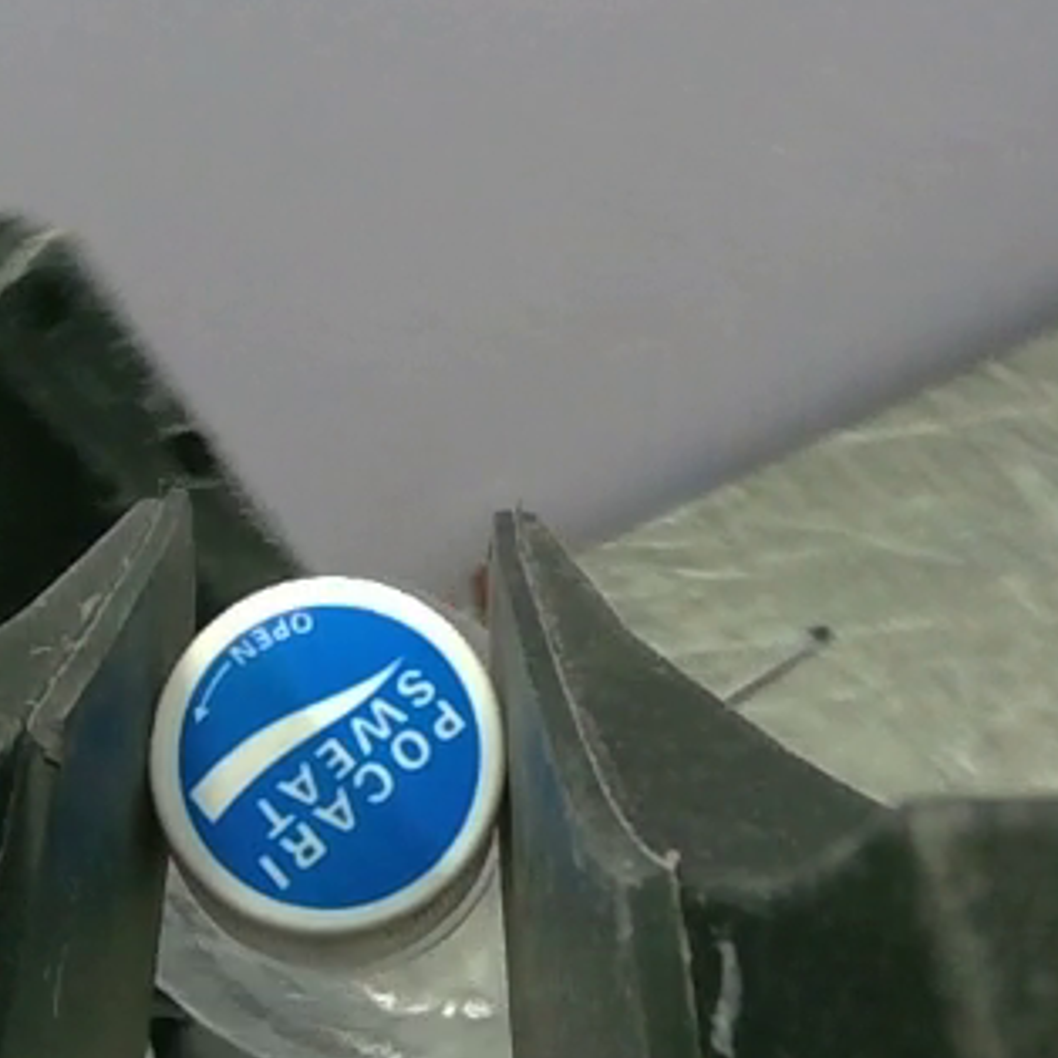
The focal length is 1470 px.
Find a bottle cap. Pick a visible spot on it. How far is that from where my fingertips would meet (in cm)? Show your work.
Where the fingertips would meet: pixel (344, 537), depth ≈ 14.9 cm
Bottle cap: pixel (328, 722), depth ≈ 12.3 cm
Ahead = object depth - fingertip depth = 12.3 - 14.9 = -2.6 cm
Right of the fingertips ≈ 0.0 cm
Down from the fingertips ≈ 1.2 cm
Straight-line distance = √(ahead² + right² + down²) = √((-2.6)² + 0.0² + 1.2²) = 2.9 cm
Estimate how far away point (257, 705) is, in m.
0.124
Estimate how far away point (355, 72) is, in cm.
62.9
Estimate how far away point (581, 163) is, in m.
0.687
